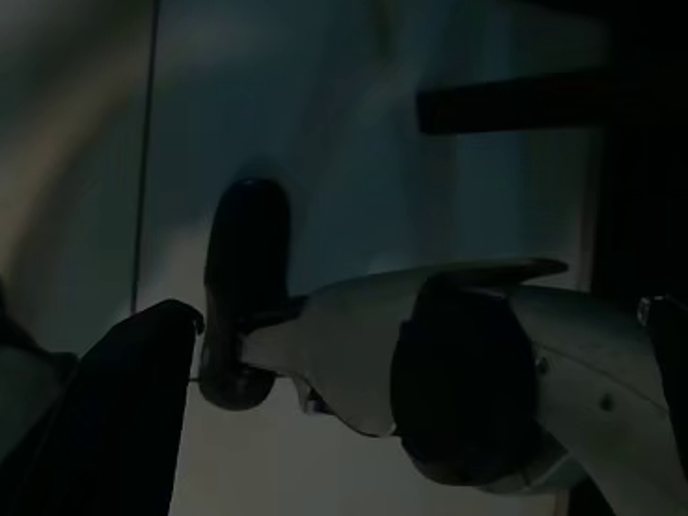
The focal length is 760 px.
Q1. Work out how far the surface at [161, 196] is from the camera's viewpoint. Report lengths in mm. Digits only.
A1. 592

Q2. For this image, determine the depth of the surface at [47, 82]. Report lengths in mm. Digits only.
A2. 533

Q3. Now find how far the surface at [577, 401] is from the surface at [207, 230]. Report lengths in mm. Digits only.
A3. 404

